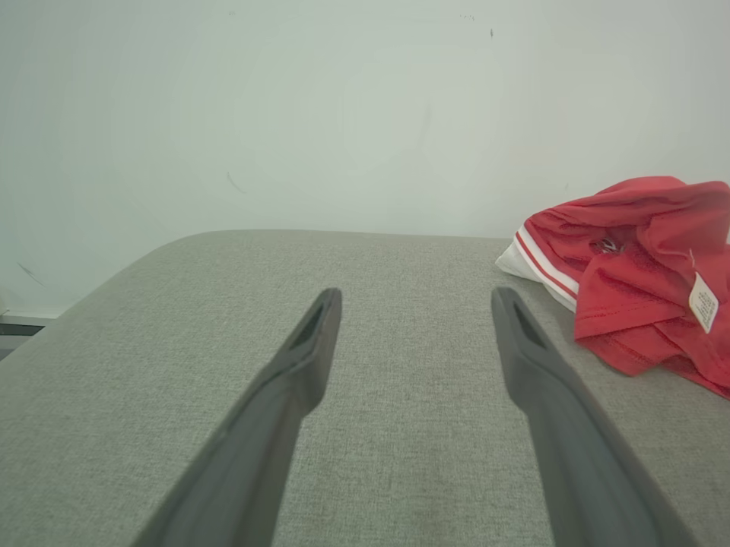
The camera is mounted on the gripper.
depth to the spot at (x=468, y=130)	0.559 m
depth at the spot at (x=674, y=109)	0.501 m
sensor-to-spot at (x=363, y=273) distance	0.375 m
